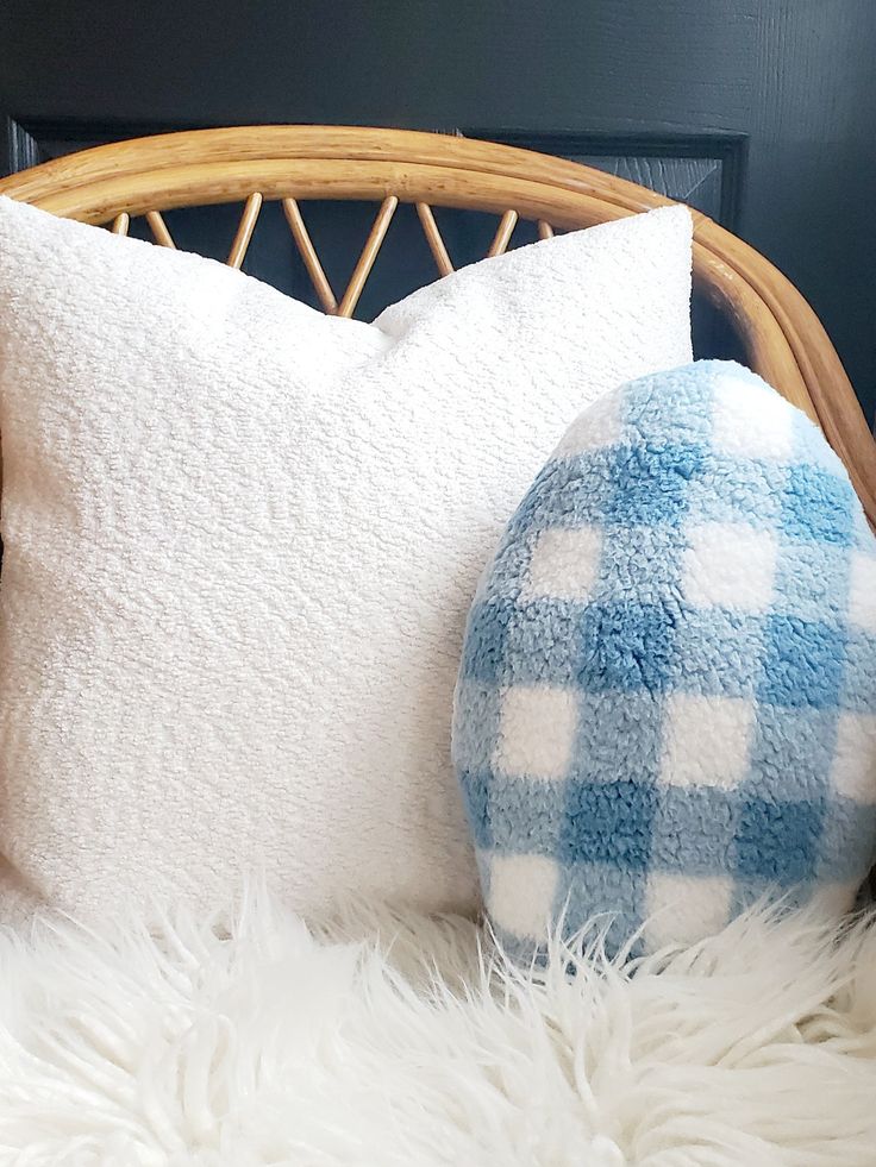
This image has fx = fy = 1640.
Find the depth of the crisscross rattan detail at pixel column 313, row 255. About 44 in.
